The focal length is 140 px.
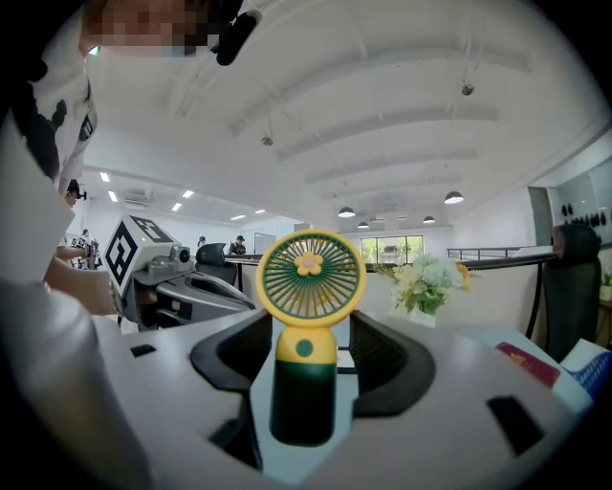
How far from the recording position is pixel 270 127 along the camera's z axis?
7.620ft

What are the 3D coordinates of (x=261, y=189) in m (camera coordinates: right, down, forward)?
(-1.297, -1.380, 3.590)

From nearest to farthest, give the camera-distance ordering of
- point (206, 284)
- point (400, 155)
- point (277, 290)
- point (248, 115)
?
point (277, 290)
point (206, 284)
point (248, 115)
point (400, 155)

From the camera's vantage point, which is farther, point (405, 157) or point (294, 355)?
point (405, 157)

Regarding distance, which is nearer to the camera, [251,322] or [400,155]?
[251,322]

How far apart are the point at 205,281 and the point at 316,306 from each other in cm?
16.1

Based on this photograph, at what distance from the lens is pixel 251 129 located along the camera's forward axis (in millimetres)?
2421

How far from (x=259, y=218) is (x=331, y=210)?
3056mm

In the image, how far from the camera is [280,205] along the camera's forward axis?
4266 mm

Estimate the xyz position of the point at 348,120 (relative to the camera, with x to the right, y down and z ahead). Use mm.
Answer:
(792, -2530, 2446)

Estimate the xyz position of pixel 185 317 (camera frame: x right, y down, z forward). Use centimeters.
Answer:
(-12.5, 7.6, 10.8)

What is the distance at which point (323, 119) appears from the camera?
8.042 ft

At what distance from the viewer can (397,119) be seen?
2176 mm

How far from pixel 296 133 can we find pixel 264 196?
1.796 m

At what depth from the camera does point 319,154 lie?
351.6 centimetres

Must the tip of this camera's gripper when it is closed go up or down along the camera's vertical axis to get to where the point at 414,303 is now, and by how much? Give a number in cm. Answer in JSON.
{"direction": "down", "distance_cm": 8.3}

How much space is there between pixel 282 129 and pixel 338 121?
3.962ft

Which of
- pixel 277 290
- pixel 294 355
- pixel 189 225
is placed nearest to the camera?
pixel 294 355

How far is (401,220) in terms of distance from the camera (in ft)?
18.141

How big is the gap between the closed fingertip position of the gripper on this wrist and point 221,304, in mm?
83

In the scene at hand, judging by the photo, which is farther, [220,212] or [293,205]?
[220,212]

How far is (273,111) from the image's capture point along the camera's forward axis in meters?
2.101

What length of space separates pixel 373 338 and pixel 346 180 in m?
4.986

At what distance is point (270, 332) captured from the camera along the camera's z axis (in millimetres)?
85

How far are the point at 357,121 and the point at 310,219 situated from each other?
3.688 metres

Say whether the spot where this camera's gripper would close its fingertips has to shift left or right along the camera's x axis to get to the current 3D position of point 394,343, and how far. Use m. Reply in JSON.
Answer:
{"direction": "right", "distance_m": 0.043}

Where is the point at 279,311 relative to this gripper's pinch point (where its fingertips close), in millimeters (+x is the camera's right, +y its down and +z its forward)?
(-11, -11, -27)
